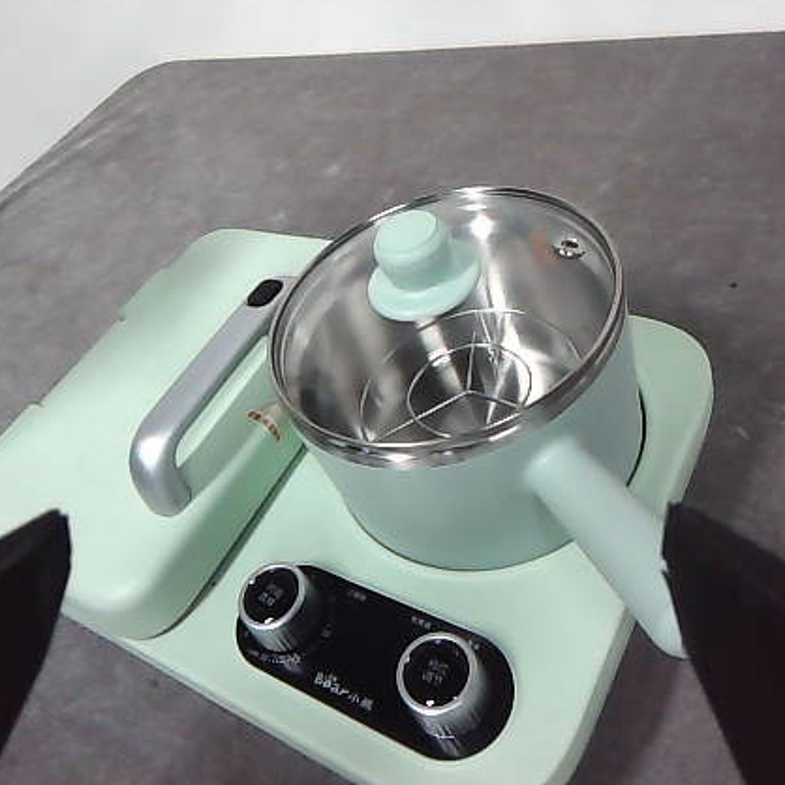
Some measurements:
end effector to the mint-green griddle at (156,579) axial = 21.8 centimetres.
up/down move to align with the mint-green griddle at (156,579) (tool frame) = 17.5 centimetres down.
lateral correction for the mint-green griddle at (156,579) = Left.
